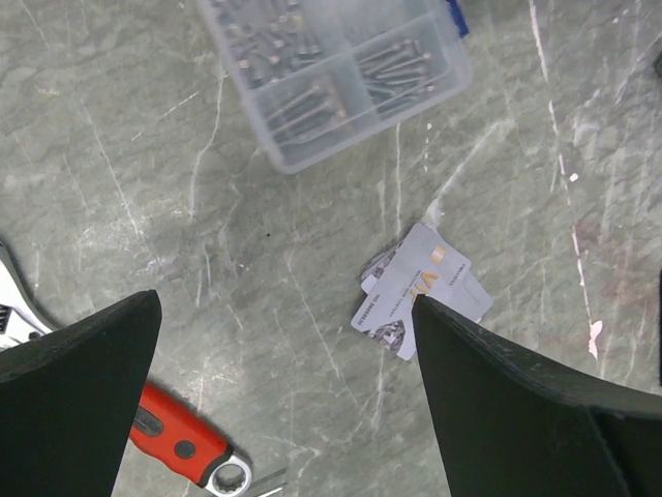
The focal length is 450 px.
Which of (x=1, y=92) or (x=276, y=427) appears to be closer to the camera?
(x=1, y=92)

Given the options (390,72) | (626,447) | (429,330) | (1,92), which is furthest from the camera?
(390,72)

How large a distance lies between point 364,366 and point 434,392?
20.6cm

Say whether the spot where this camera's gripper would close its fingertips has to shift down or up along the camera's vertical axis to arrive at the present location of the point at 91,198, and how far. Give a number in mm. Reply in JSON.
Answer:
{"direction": "up", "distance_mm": 50}

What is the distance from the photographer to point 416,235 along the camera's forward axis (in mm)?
317

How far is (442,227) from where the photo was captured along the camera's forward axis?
332 mm

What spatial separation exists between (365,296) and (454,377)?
211 millimetres

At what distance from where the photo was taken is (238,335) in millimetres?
301

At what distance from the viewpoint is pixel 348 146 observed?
0.308 meters

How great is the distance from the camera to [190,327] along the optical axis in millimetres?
292

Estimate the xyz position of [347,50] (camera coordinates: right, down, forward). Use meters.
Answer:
(0.010, -0.133, 0.301)

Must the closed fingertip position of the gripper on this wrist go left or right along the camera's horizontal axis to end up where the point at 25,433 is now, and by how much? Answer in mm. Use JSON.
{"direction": "left", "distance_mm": 39}

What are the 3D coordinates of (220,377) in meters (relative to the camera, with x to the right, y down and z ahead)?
(-0.076, 0.088, 0.301)

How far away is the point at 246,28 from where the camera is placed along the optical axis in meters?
0.282

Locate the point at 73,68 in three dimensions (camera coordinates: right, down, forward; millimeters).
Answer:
(-155, -108, 258)

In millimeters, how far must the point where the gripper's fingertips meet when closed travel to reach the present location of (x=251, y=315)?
161

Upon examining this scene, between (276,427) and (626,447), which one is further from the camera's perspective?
(276,427)

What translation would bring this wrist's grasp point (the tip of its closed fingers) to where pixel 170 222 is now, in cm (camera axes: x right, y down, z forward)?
(-8.8, -3.5, 13.4)

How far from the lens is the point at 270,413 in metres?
0.313

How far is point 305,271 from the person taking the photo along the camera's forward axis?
309 mm

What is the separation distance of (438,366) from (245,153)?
209 mm

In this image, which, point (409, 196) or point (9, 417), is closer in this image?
point (9, 417)

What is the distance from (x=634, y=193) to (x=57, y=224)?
1.409 feet

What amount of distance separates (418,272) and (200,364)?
0.164m

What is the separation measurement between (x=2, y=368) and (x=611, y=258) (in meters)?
0.414

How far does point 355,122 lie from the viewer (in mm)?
308

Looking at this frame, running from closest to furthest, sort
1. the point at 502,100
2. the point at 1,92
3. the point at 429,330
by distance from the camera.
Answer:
the point at 429,330, the point at 1,92, the point at 502,100
